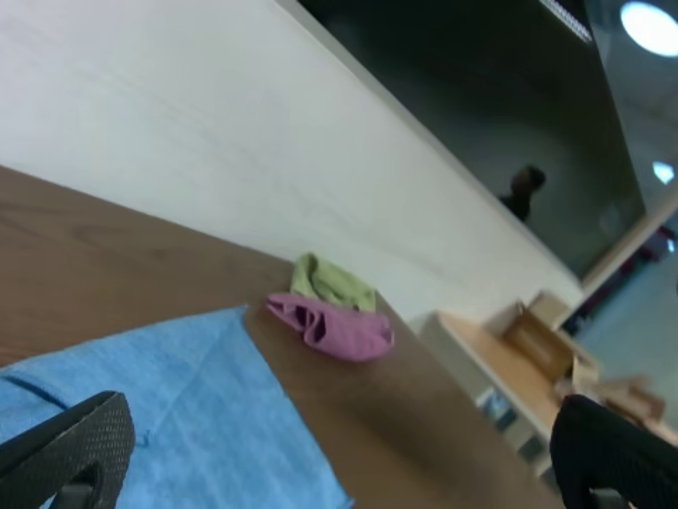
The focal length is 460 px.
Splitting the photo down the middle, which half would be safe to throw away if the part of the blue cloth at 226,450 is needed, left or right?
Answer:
Right.
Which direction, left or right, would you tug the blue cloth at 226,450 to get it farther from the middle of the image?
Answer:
Left.
